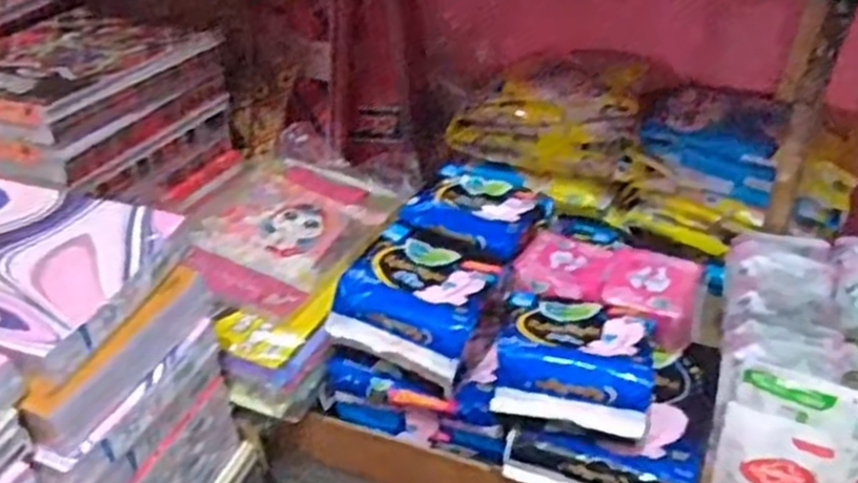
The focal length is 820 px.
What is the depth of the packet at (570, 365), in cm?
66.9
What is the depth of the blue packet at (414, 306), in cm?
72.9
